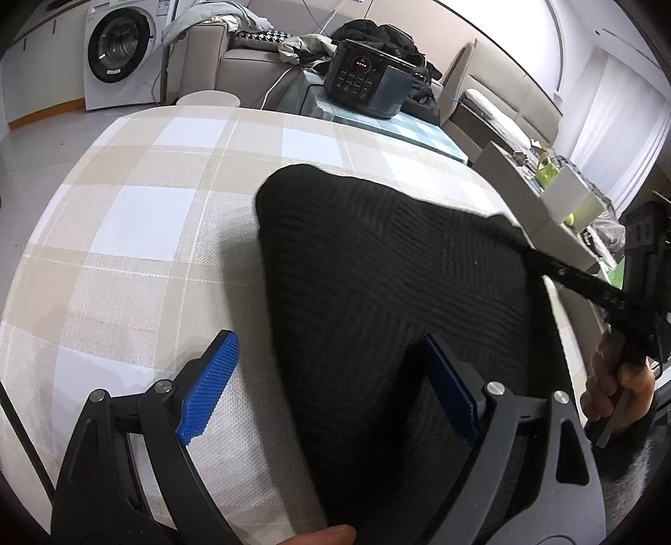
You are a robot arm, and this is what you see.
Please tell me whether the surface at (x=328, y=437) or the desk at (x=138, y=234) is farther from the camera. desk at (x=138, y=234)
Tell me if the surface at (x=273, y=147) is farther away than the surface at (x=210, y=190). Yes.
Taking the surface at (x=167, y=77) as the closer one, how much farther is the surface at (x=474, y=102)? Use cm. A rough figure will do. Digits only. 67
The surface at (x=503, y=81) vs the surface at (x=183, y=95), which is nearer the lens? surface at (x=183, y=95)
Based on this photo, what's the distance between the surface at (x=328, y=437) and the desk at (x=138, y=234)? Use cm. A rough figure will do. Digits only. 20
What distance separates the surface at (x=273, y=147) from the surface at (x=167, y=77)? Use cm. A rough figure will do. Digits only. 155
